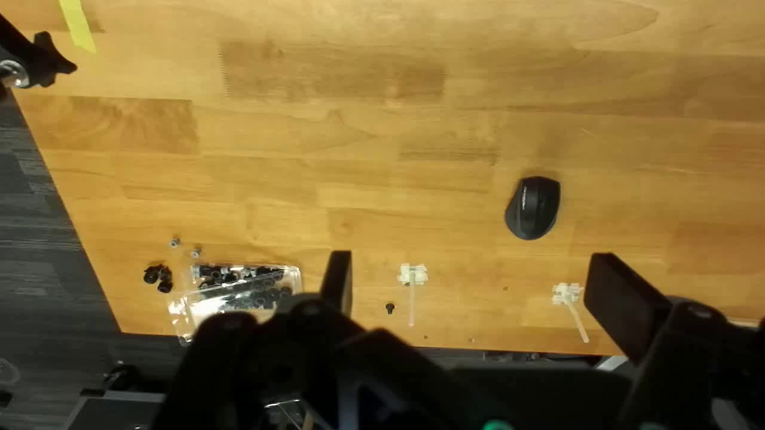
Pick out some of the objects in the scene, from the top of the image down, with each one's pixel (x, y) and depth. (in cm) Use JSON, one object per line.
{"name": "black computer mouse", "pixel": [531, 212], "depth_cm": 60.4}
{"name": "black plastic part", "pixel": [152, 274], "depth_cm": 72.4}
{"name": "clear plastic box", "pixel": [257, 290], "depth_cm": 72.1}
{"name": "black plastic part", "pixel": [259, 298], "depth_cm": 72.3}

